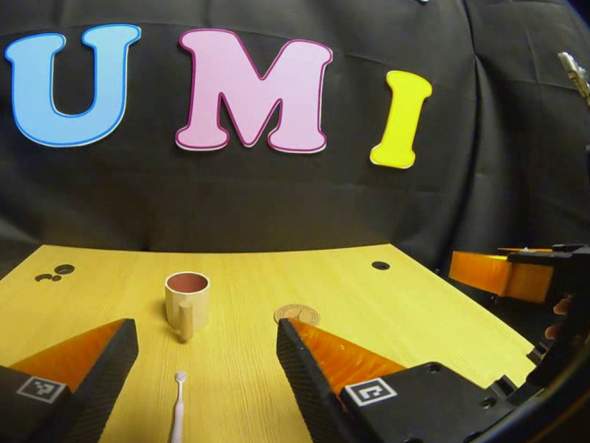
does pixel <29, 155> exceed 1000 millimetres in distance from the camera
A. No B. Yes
A

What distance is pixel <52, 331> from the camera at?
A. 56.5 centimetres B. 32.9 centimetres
B

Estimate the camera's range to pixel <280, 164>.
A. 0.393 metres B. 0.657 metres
B

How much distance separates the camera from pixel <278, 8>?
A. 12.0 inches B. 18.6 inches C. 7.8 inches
B

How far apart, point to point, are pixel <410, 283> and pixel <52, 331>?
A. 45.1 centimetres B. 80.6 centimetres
B

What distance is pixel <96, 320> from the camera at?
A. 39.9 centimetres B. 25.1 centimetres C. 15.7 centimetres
A

